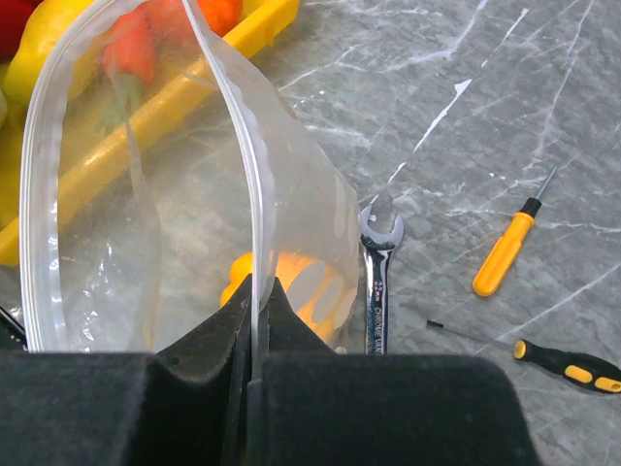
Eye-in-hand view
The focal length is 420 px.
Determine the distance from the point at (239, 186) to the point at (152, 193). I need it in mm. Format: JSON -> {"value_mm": 74}
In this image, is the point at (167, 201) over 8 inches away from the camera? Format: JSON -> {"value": true}
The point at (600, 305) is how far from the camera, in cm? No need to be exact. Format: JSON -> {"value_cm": 38}
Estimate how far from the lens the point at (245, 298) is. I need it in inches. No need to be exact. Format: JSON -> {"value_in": 5}
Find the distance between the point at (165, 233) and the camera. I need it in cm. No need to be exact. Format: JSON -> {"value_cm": 35}
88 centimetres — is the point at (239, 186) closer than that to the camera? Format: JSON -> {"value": true}
